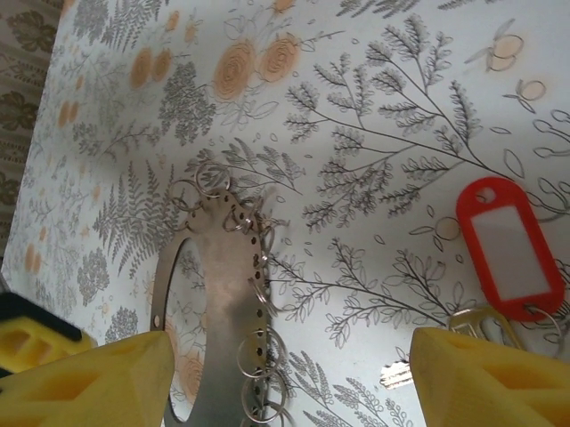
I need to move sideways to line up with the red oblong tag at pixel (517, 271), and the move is 74 mm right.
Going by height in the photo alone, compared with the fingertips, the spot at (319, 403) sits lower.
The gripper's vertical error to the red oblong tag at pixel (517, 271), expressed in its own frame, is 7 mm up.
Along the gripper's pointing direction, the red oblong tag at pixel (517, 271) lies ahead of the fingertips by 23 mm.
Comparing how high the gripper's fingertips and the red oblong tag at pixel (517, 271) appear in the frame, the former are lower.
